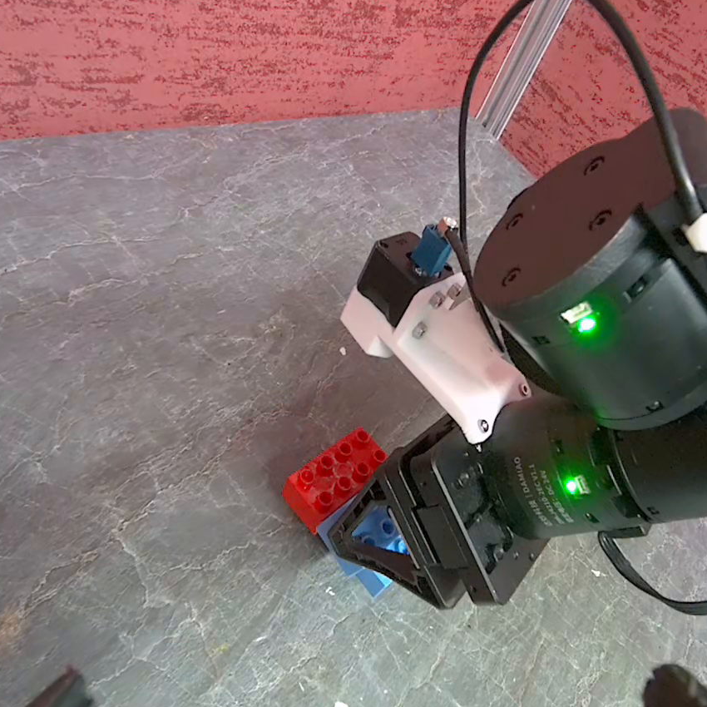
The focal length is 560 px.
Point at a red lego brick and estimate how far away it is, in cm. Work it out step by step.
Location: (335, 475)
Opposite edges: (294, 511), (374, 440)
Span in the image = √((374 - 294)² + (511 - 440)²) = 107 px
Actual span ≈ 6.6 cm
Depth = focal length × actual span / span in the image = 560 × 6.6 / 107 = 34.5 cm
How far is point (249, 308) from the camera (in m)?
0.44
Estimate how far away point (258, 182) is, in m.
0.53
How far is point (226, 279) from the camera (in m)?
0.45
